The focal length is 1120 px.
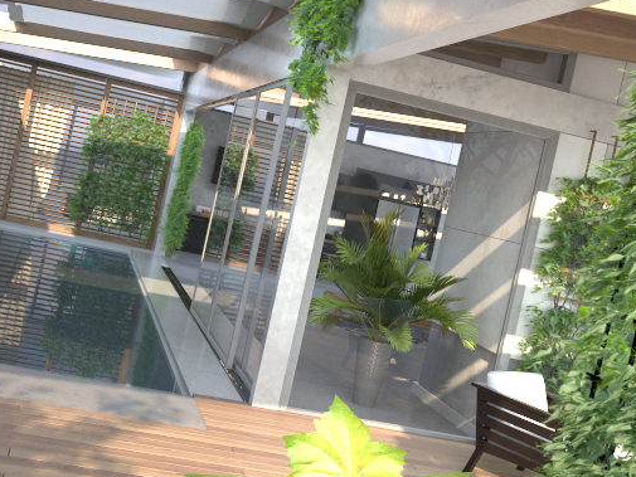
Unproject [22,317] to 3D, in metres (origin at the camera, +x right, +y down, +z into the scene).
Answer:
(-2.91, 0.78, 11.08)

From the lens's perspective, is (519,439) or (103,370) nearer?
(519,439)

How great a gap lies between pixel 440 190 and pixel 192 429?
286cm

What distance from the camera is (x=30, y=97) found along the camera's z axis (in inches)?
837

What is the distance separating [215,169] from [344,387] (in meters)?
14.9

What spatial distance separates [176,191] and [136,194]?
166 centimetres

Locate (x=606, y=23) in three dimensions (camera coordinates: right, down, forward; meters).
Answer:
(1.98, -1.48, 7.61)

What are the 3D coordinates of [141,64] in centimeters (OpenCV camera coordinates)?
(-339, -335, 2157)

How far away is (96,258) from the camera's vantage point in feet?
60.5

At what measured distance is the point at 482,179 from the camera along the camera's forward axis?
903 cm

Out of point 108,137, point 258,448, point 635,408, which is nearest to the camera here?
point 635,408

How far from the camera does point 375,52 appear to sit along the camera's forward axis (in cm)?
725

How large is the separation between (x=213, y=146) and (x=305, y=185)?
1526 centimetres

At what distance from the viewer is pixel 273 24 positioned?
1184cm

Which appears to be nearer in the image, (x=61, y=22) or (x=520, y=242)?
(x=520, y=242)

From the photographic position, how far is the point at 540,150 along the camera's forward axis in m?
9.11

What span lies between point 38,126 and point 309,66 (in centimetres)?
1437

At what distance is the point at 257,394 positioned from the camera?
8739mm

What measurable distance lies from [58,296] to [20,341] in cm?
333

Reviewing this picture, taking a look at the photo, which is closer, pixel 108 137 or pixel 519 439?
pixel 519 439

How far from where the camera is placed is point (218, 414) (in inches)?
321

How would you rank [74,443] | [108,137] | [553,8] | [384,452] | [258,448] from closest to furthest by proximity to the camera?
1. [384,452]
2. [553,8]
3. [74,443]
4. [258,448]
5. [108,137]

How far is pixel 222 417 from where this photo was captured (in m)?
8.11
